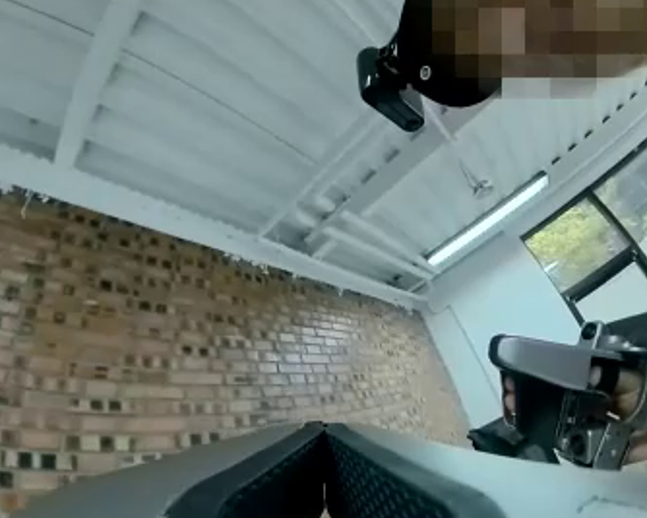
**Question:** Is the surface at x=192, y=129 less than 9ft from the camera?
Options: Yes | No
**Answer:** Yes

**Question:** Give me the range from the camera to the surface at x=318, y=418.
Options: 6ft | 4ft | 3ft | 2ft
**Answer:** 4ft

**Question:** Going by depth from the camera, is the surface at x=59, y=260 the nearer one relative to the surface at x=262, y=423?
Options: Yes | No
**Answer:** Yes

